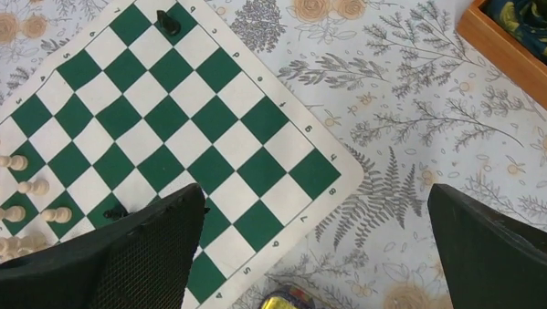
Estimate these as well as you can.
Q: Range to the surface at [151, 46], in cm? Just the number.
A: 44.0
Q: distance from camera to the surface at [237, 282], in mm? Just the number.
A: 385
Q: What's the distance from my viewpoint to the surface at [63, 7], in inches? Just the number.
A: 18.6
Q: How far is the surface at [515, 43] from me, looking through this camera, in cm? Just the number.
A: 30.9
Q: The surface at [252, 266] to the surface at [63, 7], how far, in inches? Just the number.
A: 14.2
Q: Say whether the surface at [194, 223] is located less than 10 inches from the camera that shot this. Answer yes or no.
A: Yes
